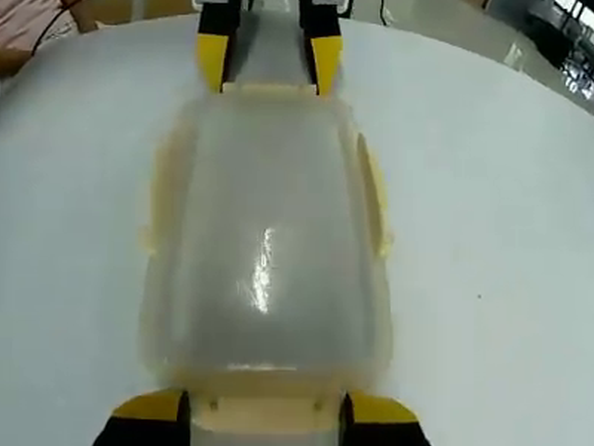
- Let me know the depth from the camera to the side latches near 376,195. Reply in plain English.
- 160 millimetres, roughly.
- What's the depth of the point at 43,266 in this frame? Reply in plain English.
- It's 131 millimetres away.
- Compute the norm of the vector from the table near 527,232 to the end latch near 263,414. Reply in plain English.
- Best guess: 207 millimetres.
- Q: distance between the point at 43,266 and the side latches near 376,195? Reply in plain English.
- Roughly 188 millimetres in a straight line.
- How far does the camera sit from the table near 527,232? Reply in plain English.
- The table near 527,232 sits about 181 millimetres away.
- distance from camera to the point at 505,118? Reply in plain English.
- The point at 505,118 sits about 249 millimetres away.
